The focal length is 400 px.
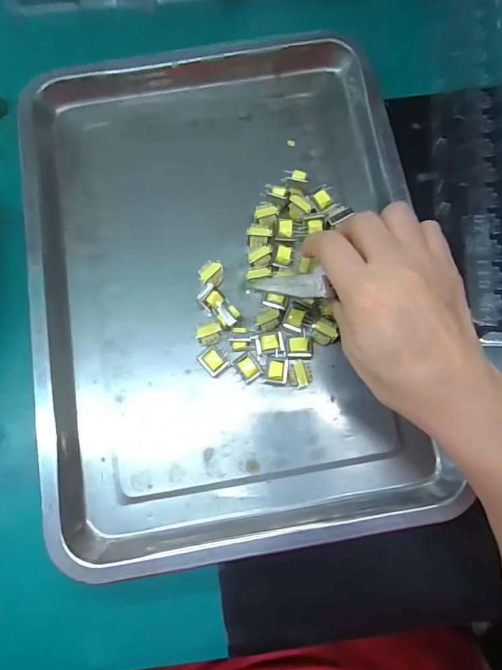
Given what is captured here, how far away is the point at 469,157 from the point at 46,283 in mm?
343

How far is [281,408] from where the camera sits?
0.298 meters

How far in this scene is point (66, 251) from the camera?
1.021 feet

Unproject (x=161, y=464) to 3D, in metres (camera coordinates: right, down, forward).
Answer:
(-0.064, 0.092, 0.285)

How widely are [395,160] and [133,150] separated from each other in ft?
0.702

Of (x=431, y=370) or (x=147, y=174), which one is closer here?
(x=431, y=370)

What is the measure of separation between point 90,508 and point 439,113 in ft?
1.362

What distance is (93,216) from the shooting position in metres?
0.323

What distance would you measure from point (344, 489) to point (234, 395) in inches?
4.04

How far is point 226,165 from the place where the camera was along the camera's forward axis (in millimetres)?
344

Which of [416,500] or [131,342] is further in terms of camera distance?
[131,342]

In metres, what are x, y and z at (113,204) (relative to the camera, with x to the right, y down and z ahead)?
(-0.113, -0.106, 0.329)

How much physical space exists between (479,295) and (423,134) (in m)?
0.155

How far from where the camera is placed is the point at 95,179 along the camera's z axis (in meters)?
0.328

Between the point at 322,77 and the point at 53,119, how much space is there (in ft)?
0.753

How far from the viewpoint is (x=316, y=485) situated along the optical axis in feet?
0.948

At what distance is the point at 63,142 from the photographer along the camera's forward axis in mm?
326

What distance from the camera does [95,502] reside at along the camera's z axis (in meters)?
0.277

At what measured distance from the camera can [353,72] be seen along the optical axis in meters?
0.340

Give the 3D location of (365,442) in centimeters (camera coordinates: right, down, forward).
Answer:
(8.2, 7.8, 28.9)

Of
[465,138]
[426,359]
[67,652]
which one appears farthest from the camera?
[465,138]

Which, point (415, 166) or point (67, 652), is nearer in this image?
point (67, 652)

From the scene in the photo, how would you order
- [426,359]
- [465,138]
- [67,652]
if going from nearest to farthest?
1. [426,359]
2. [67,652]
3. [465,138]
